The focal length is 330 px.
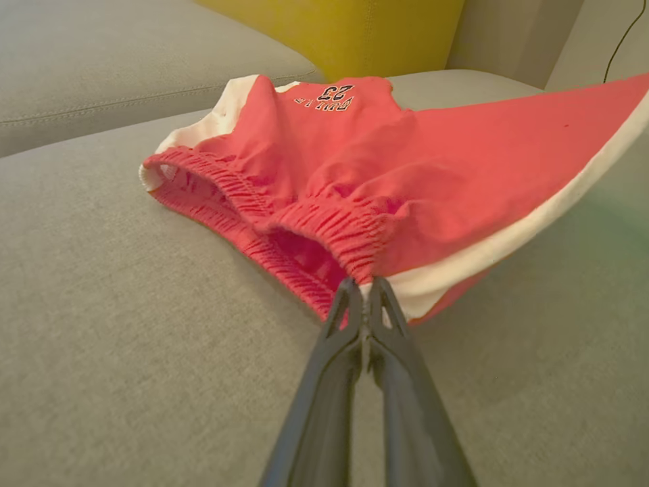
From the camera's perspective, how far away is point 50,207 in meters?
0.226

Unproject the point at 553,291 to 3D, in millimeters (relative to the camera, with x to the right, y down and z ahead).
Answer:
(156, 33, 206)

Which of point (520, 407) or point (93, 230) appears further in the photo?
point (93, 230)

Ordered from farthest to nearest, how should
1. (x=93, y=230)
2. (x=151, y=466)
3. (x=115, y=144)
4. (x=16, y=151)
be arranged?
(x=16, y=151) → (x=115, y=144) → (x=93, y=230) → (x=151, y=466)

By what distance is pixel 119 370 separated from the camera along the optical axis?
0.148 meters

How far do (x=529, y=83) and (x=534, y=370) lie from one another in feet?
2.747

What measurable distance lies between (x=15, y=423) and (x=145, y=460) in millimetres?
53

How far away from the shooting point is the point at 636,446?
152 millimetres

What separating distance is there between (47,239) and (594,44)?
1044 millimetres

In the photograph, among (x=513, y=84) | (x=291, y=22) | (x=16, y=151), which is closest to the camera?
(x=16, y=151)

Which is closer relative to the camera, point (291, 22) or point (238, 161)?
point (238, 161)

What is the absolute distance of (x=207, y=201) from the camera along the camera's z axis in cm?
21.7

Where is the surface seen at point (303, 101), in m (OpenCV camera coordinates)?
(-0.020, -0.143, 0.342)

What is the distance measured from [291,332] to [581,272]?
218mm

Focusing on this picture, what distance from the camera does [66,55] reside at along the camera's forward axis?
1.666 ft

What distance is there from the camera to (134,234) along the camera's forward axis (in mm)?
209

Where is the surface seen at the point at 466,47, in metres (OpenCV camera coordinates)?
(0.335, -0.467, 0.757)

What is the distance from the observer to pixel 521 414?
15.0 centimetres

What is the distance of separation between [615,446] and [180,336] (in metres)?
0.231

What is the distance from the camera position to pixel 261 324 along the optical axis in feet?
0.553

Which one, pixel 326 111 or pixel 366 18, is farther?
pixel 366 18

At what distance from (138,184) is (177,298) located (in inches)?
4.51

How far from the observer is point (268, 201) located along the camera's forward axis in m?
0.185
